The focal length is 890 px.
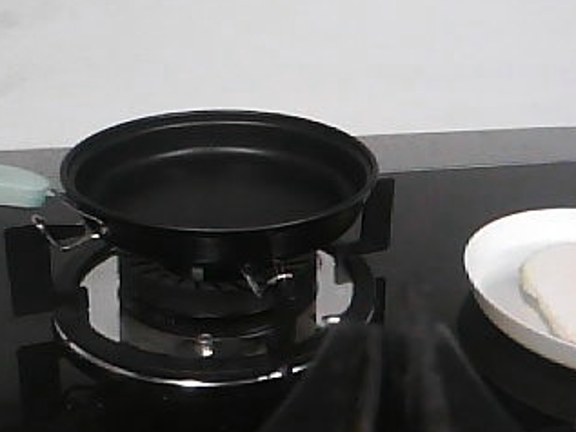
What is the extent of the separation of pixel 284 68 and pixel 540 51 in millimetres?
246

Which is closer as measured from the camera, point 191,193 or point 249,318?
point 249,318

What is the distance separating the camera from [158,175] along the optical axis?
536mm

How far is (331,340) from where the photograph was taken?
4.70 inches

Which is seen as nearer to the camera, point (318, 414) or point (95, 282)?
point (318, 414)

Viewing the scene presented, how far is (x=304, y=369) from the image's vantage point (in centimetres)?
45.6

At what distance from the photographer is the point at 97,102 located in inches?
29.30

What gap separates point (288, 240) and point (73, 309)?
0.438 feet

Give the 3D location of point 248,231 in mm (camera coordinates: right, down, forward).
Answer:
(-18, 7, 413)

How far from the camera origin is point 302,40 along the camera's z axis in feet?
2.482

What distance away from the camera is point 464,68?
80.3cm

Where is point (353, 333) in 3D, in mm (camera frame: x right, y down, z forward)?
(9, 16, 119)

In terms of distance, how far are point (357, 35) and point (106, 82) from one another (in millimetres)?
211

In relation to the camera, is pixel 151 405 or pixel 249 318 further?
pixel 249 318

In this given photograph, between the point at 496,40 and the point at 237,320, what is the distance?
449mm

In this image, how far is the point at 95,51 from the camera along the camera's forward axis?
72.5 cm

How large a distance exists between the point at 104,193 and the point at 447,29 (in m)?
0.401

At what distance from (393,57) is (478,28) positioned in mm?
84

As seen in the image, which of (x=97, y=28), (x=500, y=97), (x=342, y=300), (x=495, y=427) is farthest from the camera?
(x=500, y=97)

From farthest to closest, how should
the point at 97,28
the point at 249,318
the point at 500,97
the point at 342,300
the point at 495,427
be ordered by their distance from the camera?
1. the point at 500,97
2. the point at 97,28
3. the point at 342,300
4. the point at 249,318
5. the point at 495,427

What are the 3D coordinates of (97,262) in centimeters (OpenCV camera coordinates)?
(-10.9, 2.6, 53.7)

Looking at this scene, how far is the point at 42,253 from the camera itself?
0.471 meters

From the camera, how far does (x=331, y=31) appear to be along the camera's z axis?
759 mm
